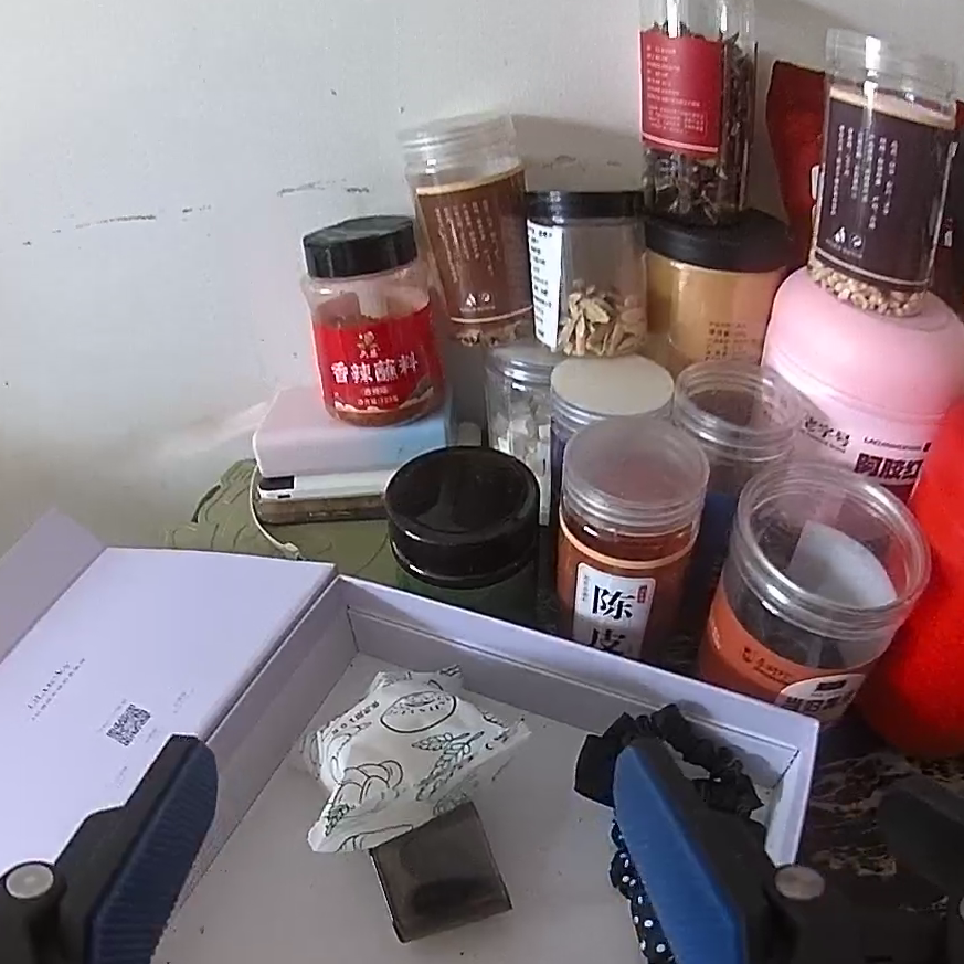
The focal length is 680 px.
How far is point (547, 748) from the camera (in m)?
0.334
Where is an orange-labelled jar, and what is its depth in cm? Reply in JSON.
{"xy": [633, 552], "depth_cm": 28.6}
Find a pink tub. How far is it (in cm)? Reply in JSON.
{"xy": [862, 384], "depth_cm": 26.5}
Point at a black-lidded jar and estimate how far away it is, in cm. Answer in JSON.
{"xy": [461, 530], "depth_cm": 33.4}
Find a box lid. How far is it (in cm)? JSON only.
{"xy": [73, 682], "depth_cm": 35.7}
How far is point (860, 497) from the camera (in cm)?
27.3
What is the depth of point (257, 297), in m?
0.444
